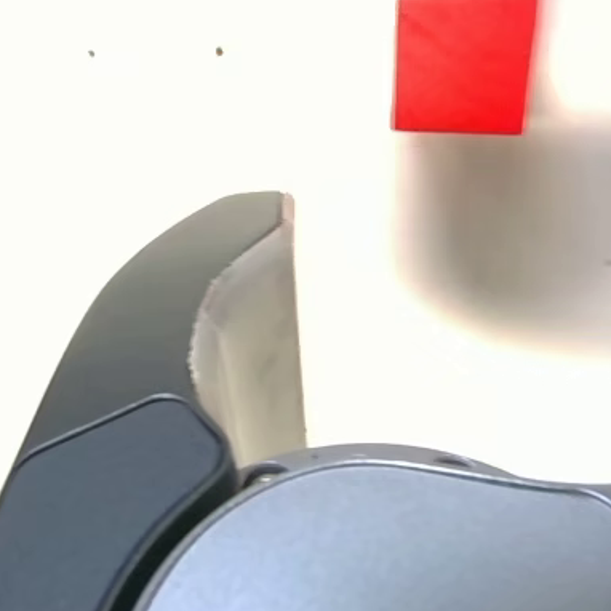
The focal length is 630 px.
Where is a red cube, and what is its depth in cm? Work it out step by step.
Location: (467, 58)
Opposite edges: (395, 55), (535, 60)
Size in the image = √((535 - 395)² + (60 - 55)²) = 140 px
Physical size ≈ 4.0 cm
Distance from the camera = focal length × physical size / size in the image = 630 × 4.0 / 140 = 18.0 cm
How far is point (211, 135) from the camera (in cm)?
26.6
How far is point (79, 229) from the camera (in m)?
0.311
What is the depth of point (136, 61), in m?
0.260
